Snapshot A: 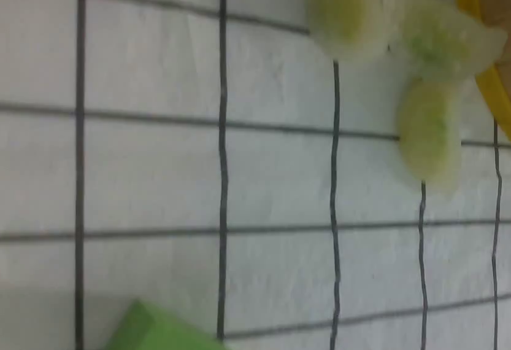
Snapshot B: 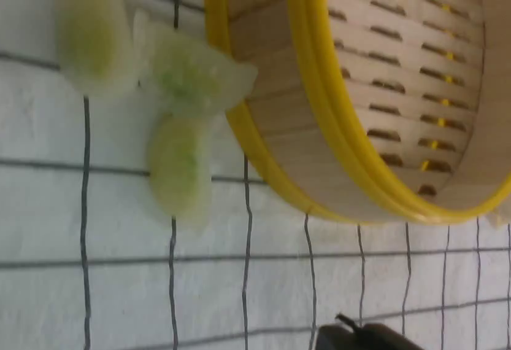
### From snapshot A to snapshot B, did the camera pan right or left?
right

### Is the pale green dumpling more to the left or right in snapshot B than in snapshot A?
left

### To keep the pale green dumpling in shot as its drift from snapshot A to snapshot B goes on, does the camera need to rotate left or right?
left

